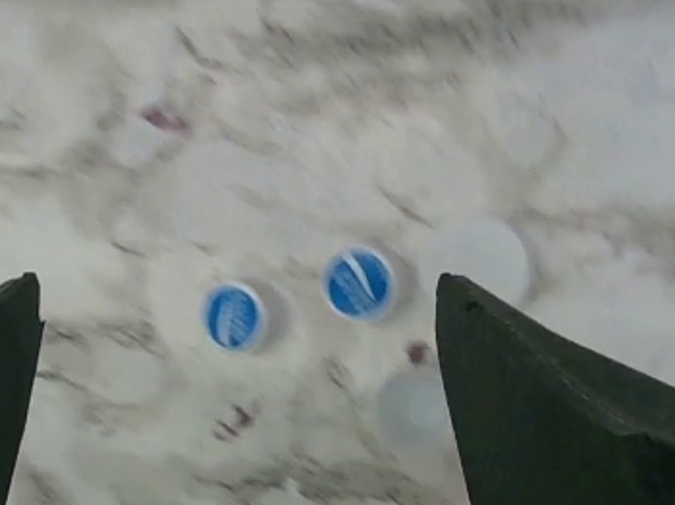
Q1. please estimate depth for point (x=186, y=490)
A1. 12.9 inches

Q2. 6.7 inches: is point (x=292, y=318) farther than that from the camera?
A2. yes

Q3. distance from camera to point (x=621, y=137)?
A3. 10.5 inches

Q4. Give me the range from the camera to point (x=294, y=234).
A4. 12.1 inches

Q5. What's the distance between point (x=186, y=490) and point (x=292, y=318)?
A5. 3.6 inches

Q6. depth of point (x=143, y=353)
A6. 13.1 inches

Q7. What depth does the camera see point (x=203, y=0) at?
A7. 12.6 inches

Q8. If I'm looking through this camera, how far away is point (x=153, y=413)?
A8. 13.1 inches

